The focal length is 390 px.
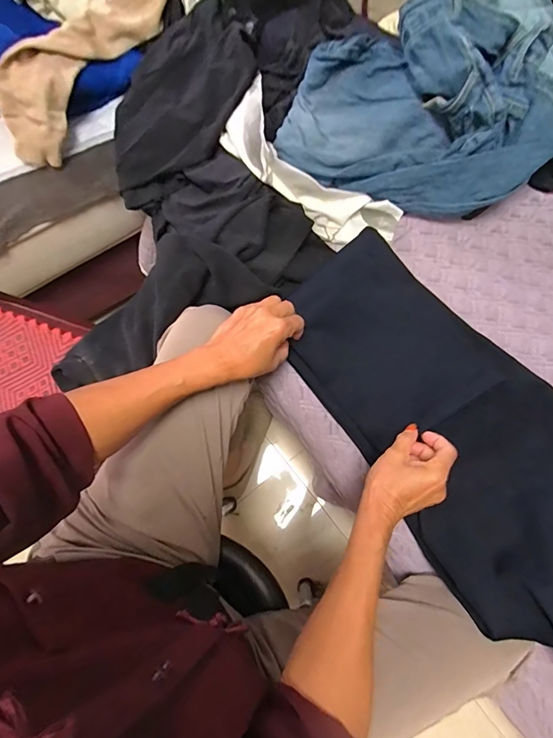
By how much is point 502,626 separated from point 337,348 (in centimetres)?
38.1

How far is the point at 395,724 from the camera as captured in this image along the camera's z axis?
42.5cm

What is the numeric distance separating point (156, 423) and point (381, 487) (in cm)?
27.3

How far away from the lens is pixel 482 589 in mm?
450

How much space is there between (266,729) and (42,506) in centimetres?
26.3

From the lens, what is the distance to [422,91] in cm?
49.9

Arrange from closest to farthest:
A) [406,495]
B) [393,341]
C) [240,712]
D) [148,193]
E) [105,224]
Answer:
[240,712]
[406,495]
[393,341]
[148,193]
[105,224]

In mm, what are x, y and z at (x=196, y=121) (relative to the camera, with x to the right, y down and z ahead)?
(-120, -375, 606)

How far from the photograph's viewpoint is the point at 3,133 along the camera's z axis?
669mm

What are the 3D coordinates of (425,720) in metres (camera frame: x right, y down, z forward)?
(0.169, 0.399, 0.425)

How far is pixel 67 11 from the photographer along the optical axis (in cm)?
65.7

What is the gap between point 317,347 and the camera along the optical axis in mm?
536

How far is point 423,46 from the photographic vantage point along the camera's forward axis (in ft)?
1.56

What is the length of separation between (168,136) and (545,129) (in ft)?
1.71

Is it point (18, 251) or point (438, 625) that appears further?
point (18, 251)

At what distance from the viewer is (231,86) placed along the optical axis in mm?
583

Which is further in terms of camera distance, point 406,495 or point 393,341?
point 393,341

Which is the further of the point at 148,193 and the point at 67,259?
the point at 67,259

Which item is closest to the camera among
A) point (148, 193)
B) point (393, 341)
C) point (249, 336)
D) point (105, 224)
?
point (249, 336)

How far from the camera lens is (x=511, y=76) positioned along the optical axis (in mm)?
471

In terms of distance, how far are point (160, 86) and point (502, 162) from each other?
20.36 inches

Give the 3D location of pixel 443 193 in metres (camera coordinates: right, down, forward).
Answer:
(0.230, -0.240, 0.535)

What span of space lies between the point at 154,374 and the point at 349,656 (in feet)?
1.08
